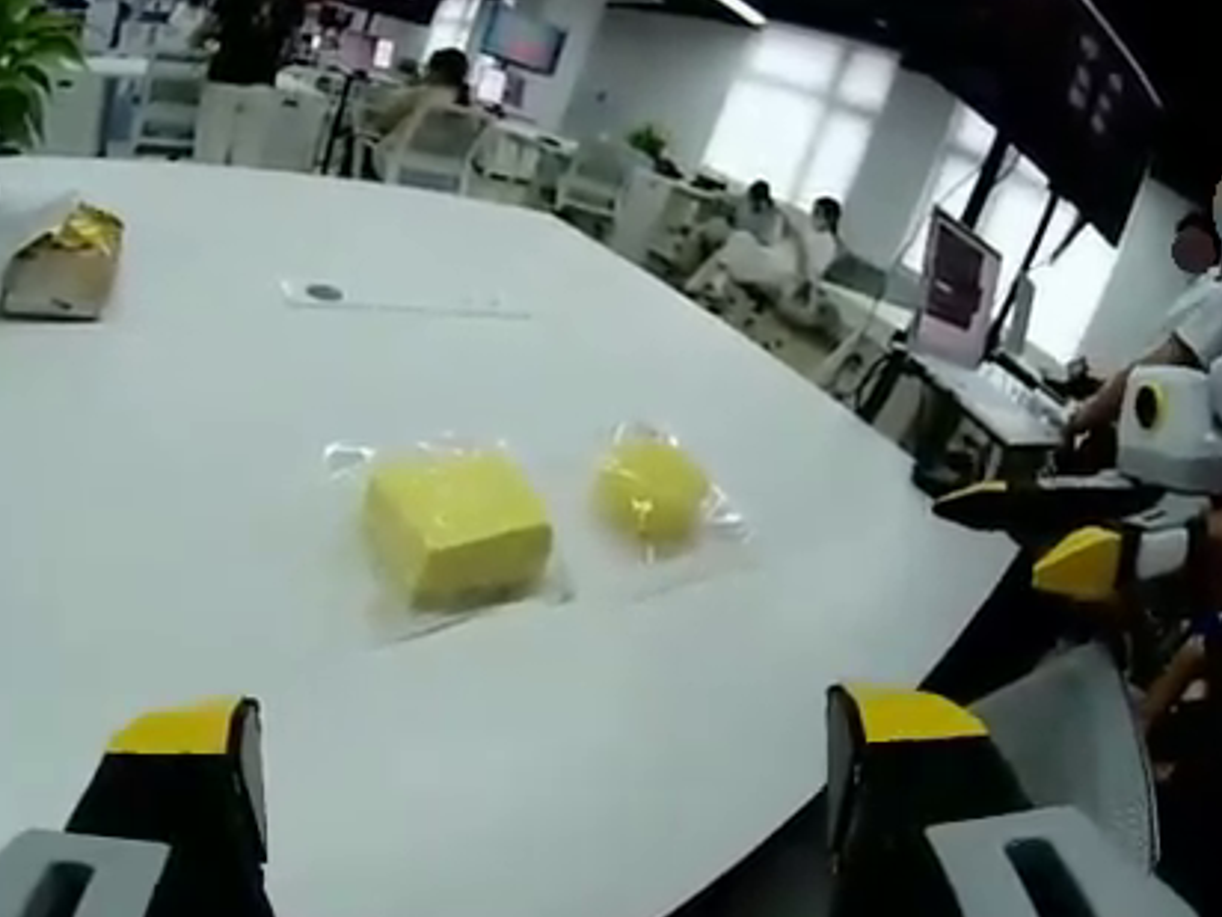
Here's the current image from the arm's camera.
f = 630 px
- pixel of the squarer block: (x=455, y=523)
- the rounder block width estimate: 79 mm
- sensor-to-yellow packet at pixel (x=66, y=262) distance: 391 mm
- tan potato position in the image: not in the image
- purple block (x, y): no purple block visible
